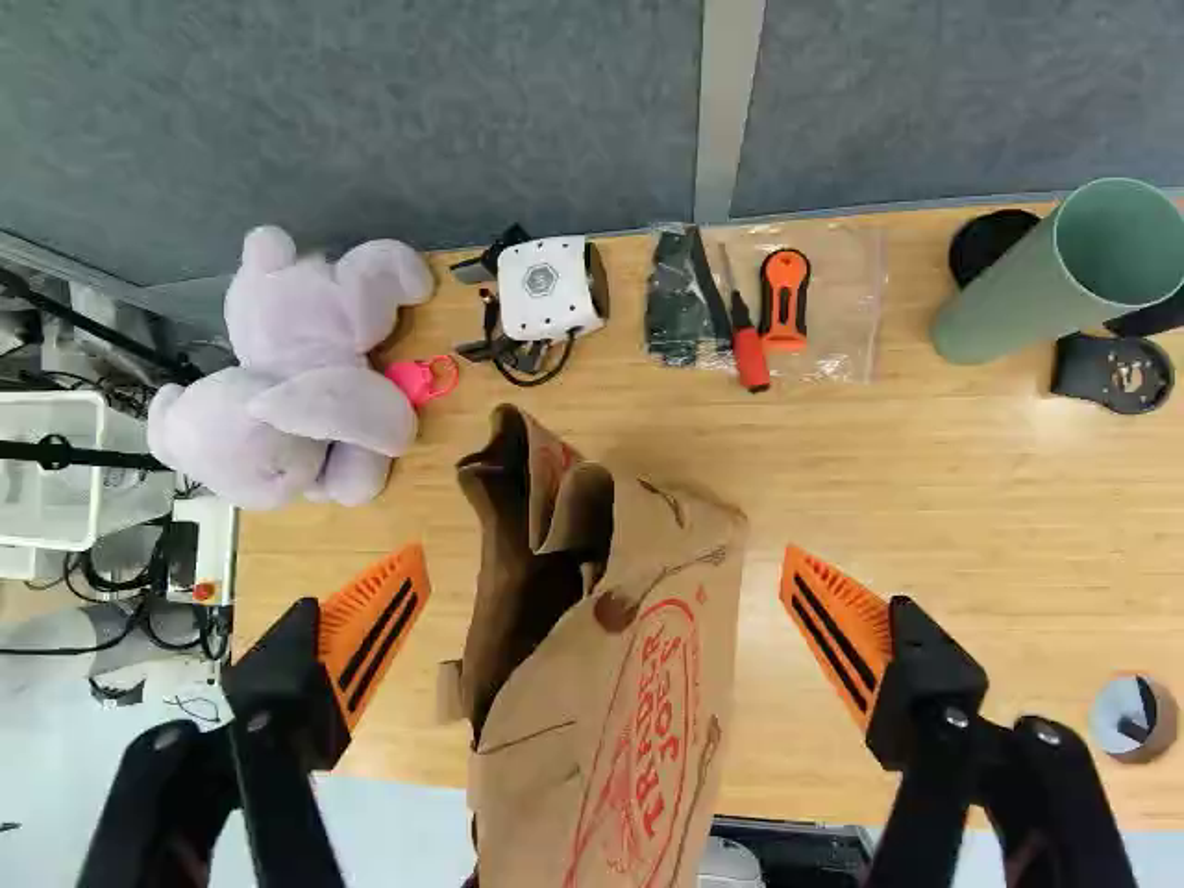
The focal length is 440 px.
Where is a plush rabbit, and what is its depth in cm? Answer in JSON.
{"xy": [298, 420], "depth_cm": 36.2}
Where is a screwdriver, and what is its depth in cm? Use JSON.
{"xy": [746, 343], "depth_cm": 44.8}
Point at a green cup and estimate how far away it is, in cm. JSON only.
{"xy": [1103, 258], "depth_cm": 32.0}
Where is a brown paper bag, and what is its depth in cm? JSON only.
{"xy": [594, 689], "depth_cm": 20.0}
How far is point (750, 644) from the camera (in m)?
0.439
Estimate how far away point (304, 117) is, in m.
0.378
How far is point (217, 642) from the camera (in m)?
0.839
